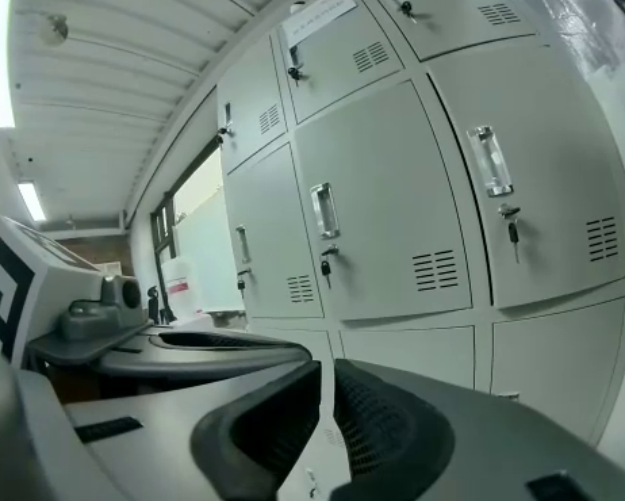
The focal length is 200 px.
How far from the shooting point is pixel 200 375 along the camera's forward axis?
0.269ft

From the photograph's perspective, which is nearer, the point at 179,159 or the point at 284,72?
the point at 284,72

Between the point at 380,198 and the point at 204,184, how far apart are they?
2.402 metres

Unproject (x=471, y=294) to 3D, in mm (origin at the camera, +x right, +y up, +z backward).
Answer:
(255, -70, -271)

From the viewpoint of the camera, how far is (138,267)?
3.000 m

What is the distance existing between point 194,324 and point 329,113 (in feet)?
5.455

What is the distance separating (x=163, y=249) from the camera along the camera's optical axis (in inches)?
119.37

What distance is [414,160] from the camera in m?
0.304

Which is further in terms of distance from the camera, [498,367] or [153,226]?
[153,226]

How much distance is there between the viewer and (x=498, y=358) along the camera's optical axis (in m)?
0.240

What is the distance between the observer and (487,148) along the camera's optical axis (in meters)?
0.225

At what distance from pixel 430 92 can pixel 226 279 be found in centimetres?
208.0

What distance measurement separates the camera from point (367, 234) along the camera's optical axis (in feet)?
1.164

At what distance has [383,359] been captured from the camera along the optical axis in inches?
14.30

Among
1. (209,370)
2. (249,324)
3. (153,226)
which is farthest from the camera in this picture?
(153,226)

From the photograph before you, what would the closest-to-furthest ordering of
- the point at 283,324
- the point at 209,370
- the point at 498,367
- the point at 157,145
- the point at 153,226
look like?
the point at 209,370 → the point at 498,367 → the point at 283,324 → the point at 157,145 → the point at 153,226

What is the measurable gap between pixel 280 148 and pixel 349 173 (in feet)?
0.702

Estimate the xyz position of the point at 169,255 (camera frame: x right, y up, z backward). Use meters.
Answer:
(-2.201, -0.060, -2.828)

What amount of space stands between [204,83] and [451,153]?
197.4cm

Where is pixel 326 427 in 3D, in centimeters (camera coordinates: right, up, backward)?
(3.3, -49.3, -46.0)

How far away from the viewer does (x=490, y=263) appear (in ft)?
0.802

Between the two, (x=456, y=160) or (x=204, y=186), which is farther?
(x=204, y=186)

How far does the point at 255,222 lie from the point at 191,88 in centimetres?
194.7
